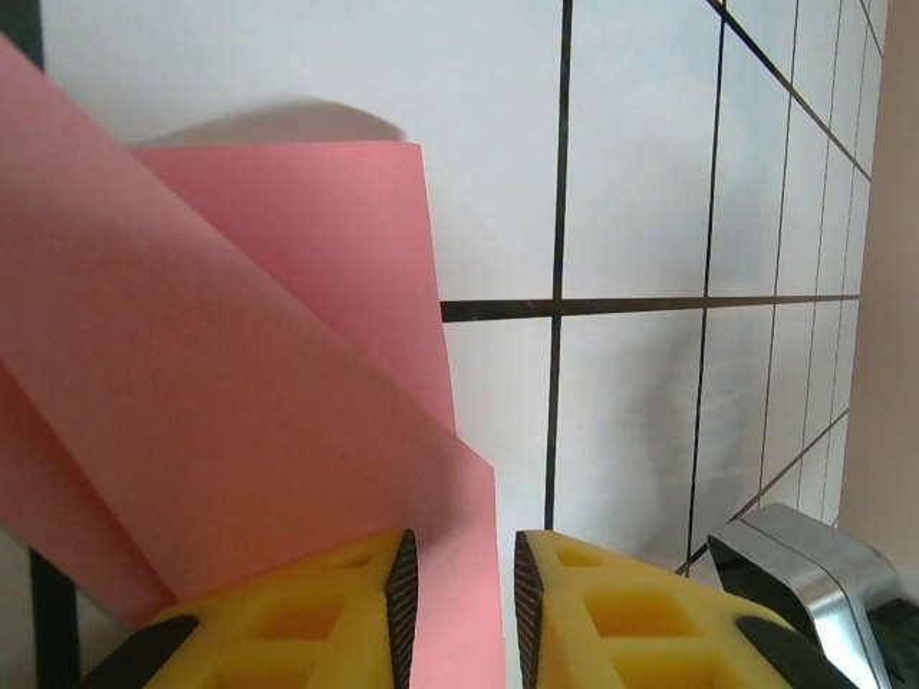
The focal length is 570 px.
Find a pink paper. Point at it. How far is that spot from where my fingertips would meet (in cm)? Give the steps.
Where the fingertips would meet: at (465, 554), depth ≈ 9.4 cm
Pink paper: at (180, 373), depth ≈ 6.5 cm
Forward = object depth − fingertip depth = 6.5 − 9.4 = -2.9 cm
Right of the fingertips ≈ -3.3 cm
Down from the fingertips ≈ -3.1 cm
Distance = √(forward² + right² + down²) = √((-2.9)² + (-3.3)² + (-3.1)²) = 5.4 cm
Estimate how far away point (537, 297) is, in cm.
12.6
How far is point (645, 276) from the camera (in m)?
0.167
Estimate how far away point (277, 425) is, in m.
0.075
